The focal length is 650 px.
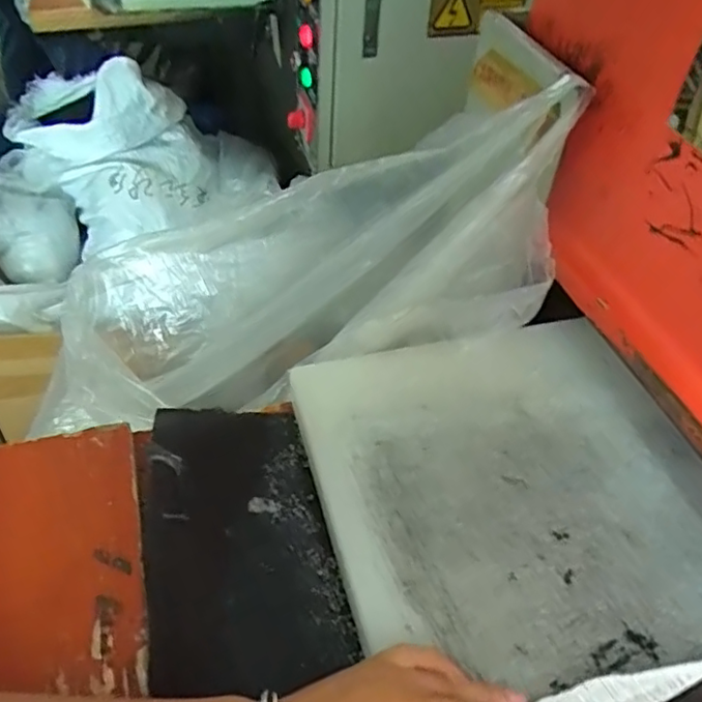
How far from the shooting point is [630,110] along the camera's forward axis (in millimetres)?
500

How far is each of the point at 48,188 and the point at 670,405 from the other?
1114 mm

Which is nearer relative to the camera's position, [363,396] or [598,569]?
[598,569]

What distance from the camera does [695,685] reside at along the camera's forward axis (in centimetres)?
39.0

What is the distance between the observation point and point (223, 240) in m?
0.727

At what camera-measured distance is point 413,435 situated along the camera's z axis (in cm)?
51.8

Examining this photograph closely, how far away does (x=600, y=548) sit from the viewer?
0.455 meters

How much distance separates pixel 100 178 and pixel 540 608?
3.542ft

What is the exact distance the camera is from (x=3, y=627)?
395 mm

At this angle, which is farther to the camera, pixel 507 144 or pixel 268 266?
pixel 268 266

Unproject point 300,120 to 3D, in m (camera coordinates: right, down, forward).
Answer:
(-0.083, -0.378, 1.064)

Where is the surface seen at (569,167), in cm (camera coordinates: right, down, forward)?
(18.6, -15.7, 55.2)

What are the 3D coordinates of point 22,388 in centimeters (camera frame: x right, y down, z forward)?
(-60.9, 7.0, 120.1)

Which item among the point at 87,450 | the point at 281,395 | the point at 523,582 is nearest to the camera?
the point at 523,582

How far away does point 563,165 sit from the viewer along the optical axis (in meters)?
0.553

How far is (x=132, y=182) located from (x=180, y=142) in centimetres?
16.8

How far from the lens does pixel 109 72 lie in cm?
110.0

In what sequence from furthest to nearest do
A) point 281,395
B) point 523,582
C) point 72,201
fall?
point 72,201
point 281,395
point 523,582

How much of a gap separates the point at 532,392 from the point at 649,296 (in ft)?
0.388

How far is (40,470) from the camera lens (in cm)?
47.8

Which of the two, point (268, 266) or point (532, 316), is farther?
point (268, 266)

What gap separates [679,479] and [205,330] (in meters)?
0.510

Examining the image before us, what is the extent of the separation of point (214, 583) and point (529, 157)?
405mm
